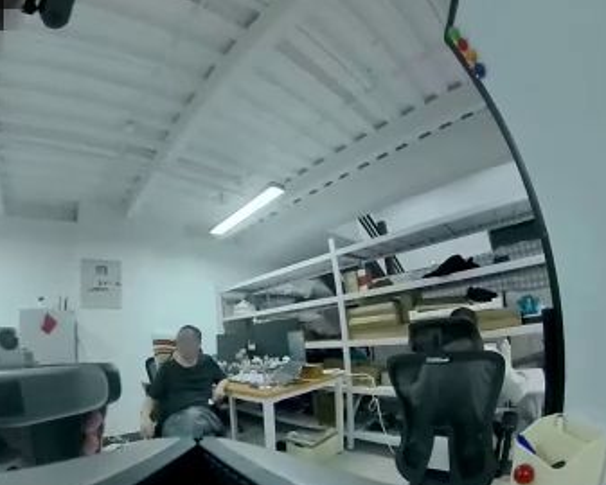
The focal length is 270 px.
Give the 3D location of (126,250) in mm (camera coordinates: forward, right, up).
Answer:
(2633, -1925, -19)

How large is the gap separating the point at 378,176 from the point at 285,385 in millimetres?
2288

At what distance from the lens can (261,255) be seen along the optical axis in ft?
13.300

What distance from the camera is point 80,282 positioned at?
6.926 ft

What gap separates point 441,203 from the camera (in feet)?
14.644

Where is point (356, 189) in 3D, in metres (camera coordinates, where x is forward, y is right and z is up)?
(3.216, 0.597, 0.581)

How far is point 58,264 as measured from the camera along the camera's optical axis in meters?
2.067

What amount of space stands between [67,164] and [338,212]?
2868 mm

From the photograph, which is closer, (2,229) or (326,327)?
(2,229)

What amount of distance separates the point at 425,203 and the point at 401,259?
1.055 m

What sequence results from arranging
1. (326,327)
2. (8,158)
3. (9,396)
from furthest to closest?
(326,327), (8,158), (9,396)

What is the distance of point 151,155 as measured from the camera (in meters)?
2.225

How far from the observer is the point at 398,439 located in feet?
6.231

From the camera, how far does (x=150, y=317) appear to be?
8.551 ft

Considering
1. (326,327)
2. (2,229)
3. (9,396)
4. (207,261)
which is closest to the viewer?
(9,396)

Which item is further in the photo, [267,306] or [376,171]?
[267,306]

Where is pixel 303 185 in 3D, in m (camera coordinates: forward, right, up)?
(3.116, 0.011, 0.613)

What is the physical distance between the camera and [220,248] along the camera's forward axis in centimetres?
381.3

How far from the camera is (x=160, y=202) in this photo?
9.434ft

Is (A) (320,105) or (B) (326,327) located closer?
(A) (320,105)

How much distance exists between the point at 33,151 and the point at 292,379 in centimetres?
283.1

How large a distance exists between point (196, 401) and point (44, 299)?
68.00 inches

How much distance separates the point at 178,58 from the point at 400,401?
2.236m
